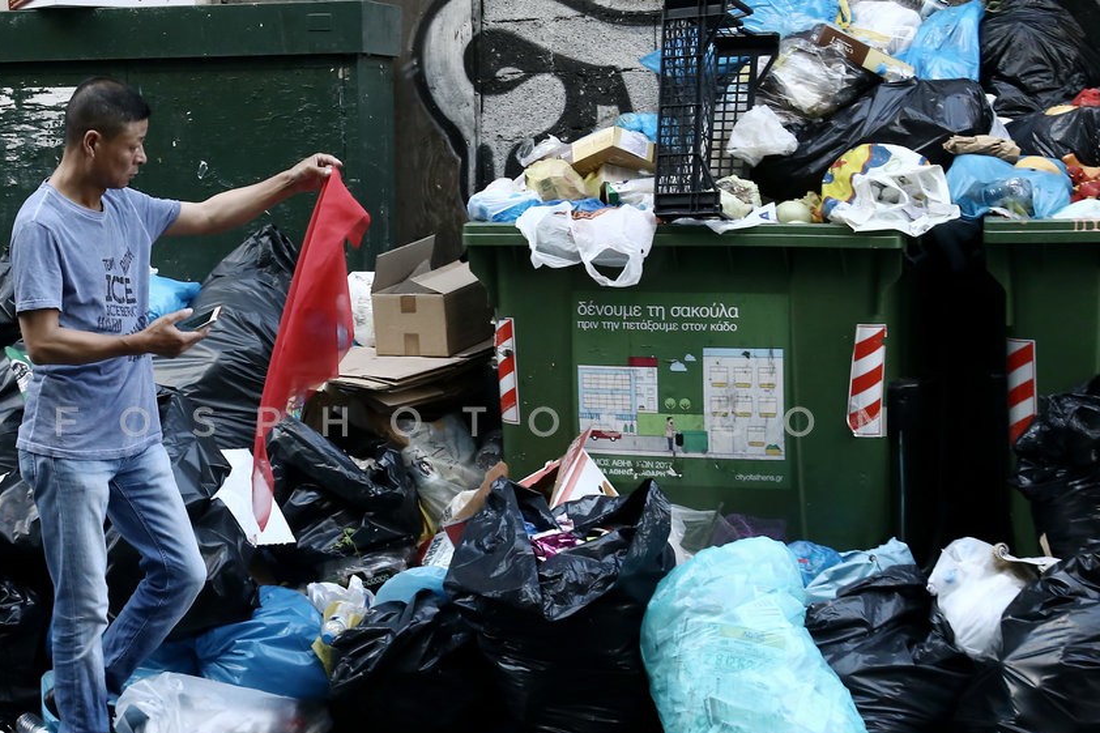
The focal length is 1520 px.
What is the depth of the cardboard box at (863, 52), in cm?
494.1
